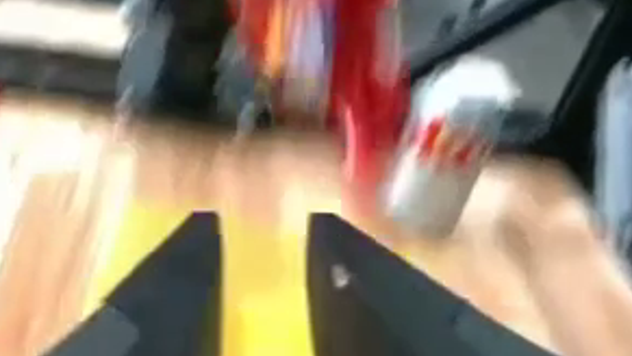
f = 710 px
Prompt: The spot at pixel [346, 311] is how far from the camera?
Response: 84 mm

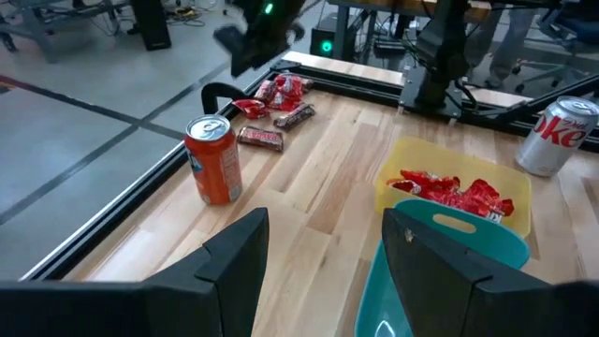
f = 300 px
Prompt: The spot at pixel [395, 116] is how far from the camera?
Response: 645 mm

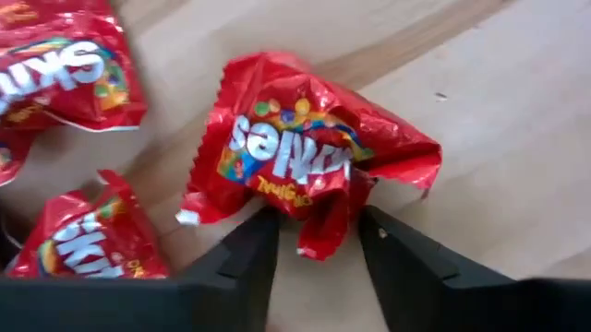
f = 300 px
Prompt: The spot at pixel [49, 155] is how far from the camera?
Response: 105 mm

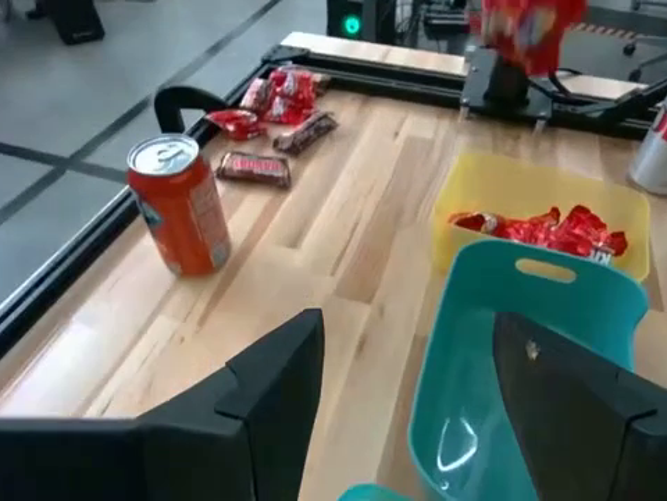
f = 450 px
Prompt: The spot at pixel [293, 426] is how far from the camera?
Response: 79 mm

